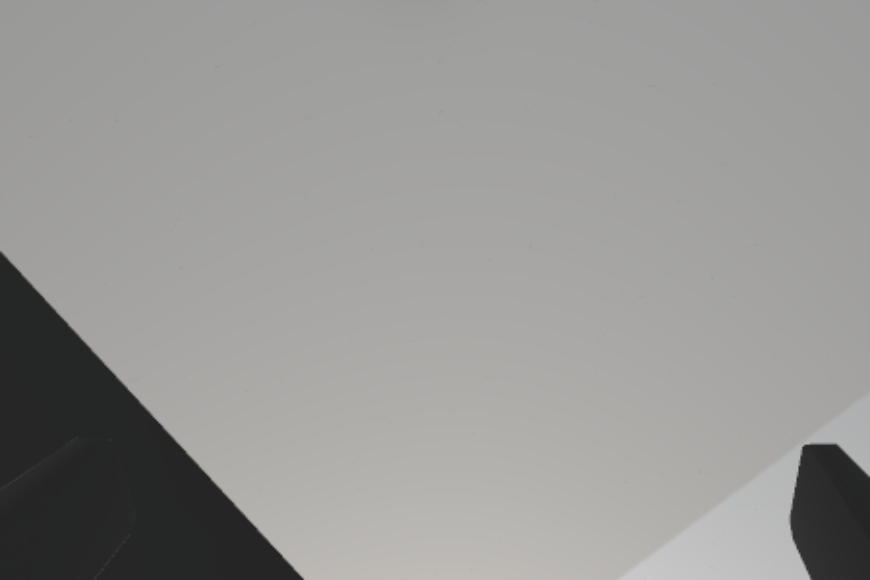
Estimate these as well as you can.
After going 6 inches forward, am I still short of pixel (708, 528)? yes
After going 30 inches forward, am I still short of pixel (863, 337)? no
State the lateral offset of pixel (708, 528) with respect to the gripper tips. 11.9 centimetres right
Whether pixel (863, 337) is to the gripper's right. yes
